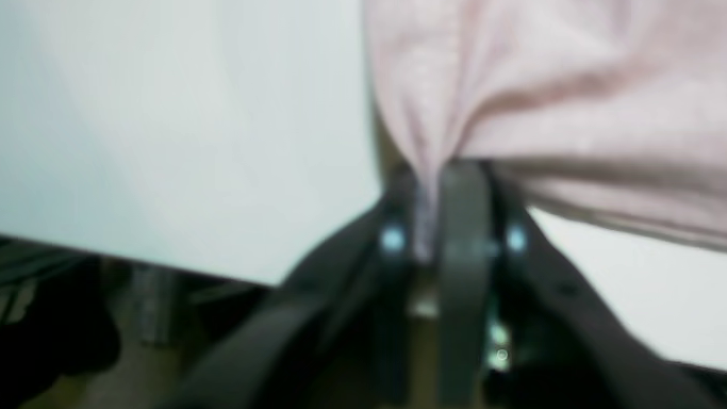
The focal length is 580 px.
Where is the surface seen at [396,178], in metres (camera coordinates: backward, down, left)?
(-0.113, -0.005, -0.007)

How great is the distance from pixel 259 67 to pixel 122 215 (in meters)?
0.047

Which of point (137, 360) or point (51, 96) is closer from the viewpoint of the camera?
point (51, 96)

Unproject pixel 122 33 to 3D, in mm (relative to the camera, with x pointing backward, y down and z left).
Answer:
(-133, -36, 50)

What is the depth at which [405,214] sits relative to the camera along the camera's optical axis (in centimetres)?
10.3

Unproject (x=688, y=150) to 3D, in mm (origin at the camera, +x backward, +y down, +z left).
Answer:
(-108, -11, -64)

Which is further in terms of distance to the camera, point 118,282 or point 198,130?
point 118,282

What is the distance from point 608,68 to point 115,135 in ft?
0.351

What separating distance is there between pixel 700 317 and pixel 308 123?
94 mm

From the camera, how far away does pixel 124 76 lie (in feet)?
0.440

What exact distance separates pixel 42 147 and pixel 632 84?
0.427ft

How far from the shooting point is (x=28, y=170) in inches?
5.64

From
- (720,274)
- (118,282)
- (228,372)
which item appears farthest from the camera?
(118,282)

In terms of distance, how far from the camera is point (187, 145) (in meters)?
0.133

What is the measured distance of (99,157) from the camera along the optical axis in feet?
0.454

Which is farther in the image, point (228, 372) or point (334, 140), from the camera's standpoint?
point (334, 140)

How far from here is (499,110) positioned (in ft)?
0.386

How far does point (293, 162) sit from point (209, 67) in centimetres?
2.6

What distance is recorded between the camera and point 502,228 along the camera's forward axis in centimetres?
9.8

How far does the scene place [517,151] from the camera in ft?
0.383

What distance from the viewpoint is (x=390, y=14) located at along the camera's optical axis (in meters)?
0.119

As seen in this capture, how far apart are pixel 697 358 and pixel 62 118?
15.0cm

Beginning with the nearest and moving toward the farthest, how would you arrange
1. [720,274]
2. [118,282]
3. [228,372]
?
[228,372] < [720,274] < [118,282]
